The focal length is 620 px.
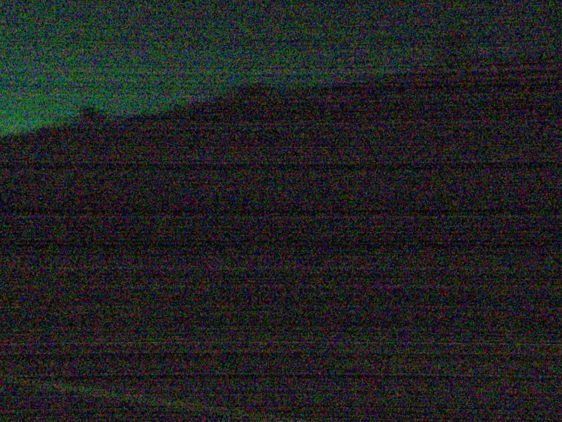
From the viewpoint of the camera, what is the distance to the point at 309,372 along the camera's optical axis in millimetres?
8179

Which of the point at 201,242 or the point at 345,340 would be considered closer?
the point at 345,340

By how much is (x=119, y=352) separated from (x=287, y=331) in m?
3.11

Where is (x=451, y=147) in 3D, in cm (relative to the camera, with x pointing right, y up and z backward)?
(536, 189, -1995)

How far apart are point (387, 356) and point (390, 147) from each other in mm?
11542

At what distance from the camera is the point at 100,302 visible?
16.0 m

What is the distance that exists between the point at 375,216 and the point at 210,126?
77.1 feet

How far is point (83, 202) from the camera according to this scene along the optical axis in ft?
83.9

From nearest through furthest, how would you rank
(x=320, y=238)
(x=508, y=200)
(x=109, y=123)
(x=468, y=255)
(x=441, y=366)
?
(x=441, y=366), (x=468, y=255), (x=508, y=200), (x=320, y=238), (x=109, y=123)

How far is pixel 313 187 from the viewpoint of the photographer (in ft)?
64.8

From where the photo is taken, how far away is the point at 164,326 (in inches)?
504

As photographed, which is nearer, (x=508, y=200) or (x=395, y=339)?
(x=395, y=339)

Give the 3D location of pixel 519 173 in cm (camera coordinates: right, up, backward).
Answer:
(635, 95, -1698)

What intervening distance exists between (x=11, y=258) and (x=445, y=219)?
15.7 meters

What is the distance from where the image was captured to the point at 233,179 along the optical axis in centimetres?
2240

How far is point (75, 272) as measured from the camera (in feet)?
63.3

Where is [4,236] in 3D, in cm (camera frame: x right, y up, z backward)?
(-1106, -100, -2439)

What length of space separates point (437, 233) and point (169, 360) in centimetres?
863

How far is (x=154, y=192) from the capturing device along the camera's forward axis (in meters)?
23.5

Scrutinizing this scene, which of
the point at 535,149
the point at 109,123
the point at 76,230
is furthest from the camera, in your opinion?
the point at 109,123

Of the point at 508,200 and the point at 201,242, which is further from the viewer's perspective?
the point at 201,242

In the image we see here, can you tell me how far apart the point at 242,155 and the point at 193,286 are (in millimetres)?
10208

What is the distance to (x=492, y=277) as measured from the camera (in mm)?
13193
